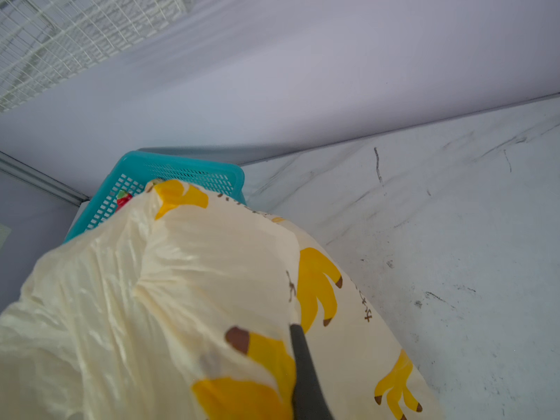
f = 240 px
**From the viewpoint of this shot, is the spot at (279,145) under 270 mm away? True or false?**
false

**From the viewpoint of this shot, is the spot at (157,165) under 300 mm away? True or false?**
false

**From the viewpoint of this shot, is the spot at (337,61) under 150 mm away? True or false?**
false

